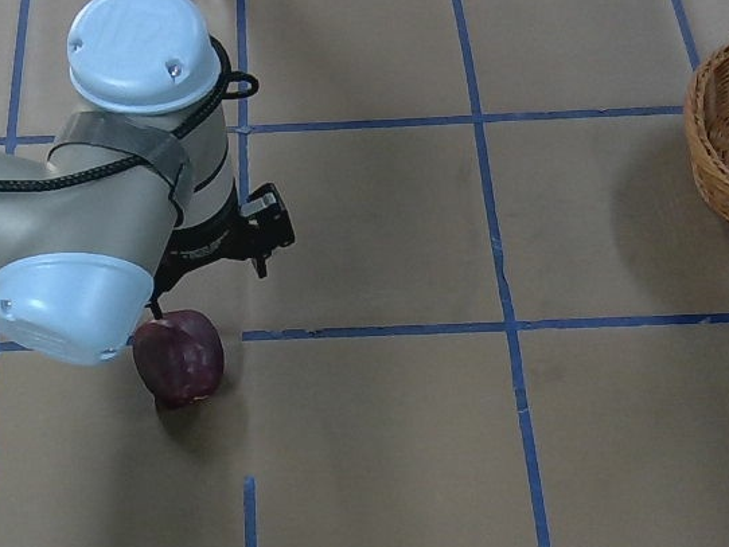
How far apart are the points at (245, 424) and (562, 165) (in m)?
0.419
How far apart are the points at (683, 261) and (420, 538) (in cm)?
37.8
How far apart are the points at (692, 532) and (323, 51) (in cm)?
60.4
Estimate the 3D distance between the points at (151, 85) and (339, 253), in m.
0.470
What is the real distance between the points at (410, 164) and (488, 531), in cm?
37.6
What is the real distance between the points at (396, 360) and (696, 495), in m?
0.277
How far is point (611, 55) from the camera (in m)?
0.992
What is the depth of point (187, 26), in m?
0.475
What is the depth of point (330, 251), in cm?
91.4
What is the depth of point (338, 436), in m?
0.838
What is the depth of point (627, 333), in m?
0.864
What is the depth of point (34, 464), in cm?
84.2
